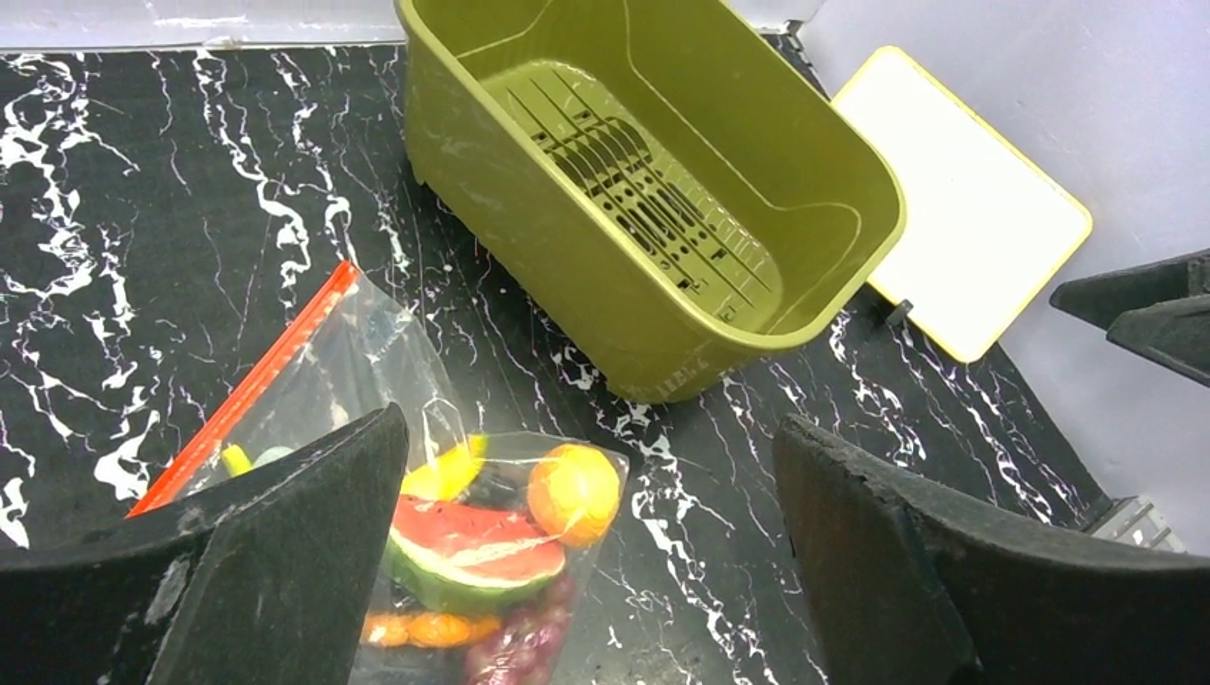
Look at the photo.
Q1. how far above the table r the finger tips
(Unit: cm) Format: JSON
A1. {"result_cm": 30.7}

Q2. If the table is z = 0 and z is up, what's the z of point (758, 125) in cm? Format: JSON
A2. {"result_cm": 11.0}

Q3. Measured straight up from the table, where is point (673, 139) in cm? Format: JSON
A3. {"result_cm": 3.8}

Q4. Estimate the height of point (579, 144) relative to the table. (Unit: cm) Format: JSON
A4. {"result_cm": 2.3}

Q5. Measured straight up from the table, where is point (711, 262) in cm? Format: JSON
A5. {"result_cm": 2.1}

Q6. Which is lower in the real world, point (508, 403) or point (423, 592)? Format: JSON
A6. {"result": "point (508, 403)"}

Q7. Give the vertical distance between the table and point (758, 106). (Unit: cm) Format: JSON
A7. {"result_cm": 12.3}

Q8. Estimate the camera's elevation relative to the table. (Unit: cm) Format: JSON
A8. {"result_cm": 44.1}

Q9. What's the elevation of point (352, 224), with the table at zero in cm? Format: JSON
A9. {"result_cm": 0.0}

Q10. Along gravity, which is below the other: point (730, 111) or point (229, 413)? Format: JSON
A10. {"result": "point (229, 413)"}

